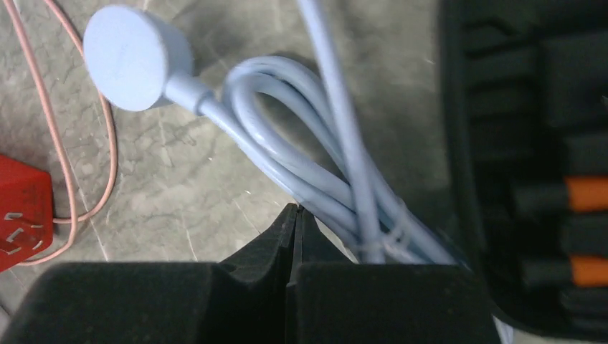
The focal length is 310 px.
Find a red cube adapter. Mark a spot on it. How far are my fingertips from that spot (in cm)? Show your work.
Where the fingertips would meet: pixel (297, 209), depth ≈ 14.9 cm
Red cube adapter: pixel (26, 188), depth ≈ 18.8 cm
Forward = object depth − fingertip depth = 18.8 − 14.9 = 3.9 cm
Right of the fingertips ≈ -16.7 cm
Down from the fingertips ≈ -0.8 cm
Total distance = √(forward² + right² + down²) = √(3.9² + (-16.7)² + (-0.8)²) = 17.2 cm
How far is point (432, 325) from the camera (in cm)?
2.9
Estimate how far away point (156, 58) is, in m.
0.11
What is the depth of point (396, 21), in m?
0.12
